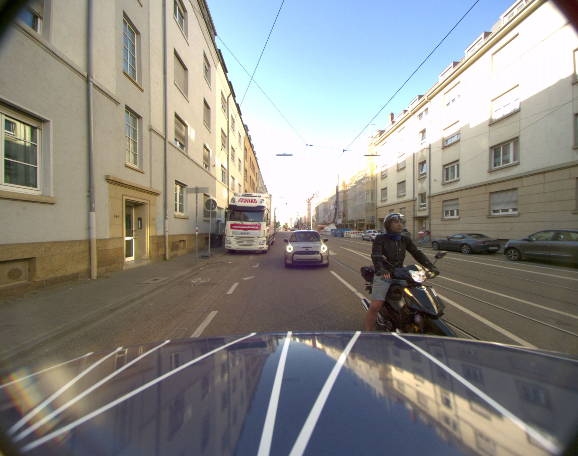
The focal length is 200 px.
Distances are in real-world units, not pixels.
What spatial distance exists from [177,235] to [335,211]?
38.5 metres

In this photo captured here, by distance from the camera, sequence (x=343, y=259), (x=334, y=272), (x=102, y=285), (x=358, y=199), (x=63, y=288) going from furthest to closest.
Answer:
(x=358, y=199) → (x=343, y=259) → (x=334, y=272) → (x=102, y=285) → (x=63, y=288)

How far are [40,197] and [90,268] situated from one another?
1984 mm

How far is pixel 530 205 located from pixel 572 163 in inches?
103

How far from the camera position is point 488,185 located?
14394 millimetres

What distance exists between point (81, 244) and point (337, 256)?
1028 cm

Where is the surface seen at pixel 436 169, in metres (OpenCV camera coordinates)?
(13.92, -5.78, 19.28)

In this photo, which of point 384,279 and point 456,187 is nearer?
point 384,279

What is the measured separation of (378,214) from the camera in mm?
30681

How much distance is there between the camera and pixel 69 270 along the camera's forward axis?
5022 millimetres

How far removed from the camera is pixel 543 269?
8.47 meters

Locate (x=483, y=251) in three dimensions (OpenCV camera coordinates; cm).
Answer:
(1083, 119, 1138)

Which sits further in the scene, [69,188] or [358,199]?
[358,199]

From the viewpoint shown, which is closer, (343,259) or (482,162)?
(343,259)

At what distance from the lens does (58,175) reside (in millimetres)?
4810

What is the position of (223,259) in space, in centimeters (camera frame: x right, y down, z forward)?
(-357, 156, 1079)

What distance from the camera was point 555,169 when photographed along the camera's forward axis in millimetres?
10840

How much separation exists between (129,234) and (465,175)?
883 inches

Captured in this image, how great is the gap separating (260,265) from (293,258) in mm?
2349

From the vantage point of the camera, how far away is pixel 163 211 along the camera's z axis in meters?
9.02

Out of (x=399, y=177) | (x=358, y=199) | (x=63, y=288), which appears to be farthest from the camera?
(x=358, y=199)

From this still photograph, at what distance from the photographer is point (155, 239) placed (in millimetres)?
8499

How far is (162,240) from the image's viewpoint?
8961 millimetres
